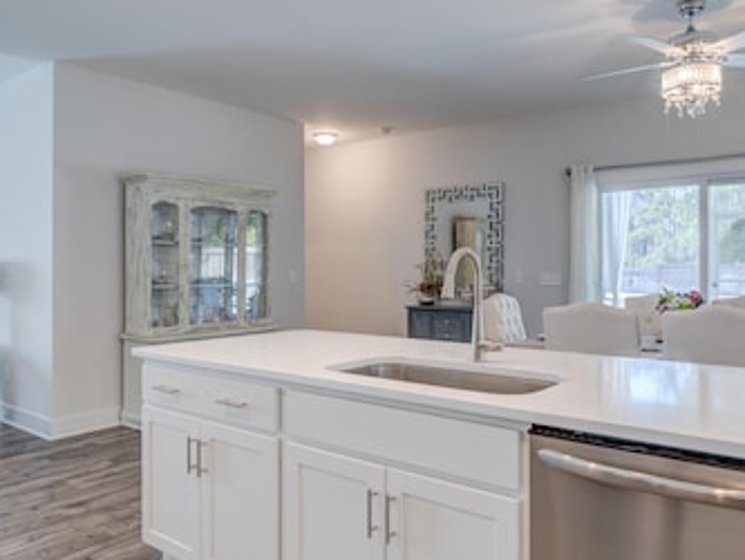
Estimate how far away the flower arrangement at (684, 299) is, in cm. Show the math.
Endpoints: (657, 301), (706, 300)
Physical span: about 31.7 cm
Apparent span = sqrt((706 - 657)^2 + (301 - 300)^2) = 49 px
Focal length: about 630 px
Depth = focal length * physical span / apparent span = 630 * 31.7 / 49 = 407.6 cm
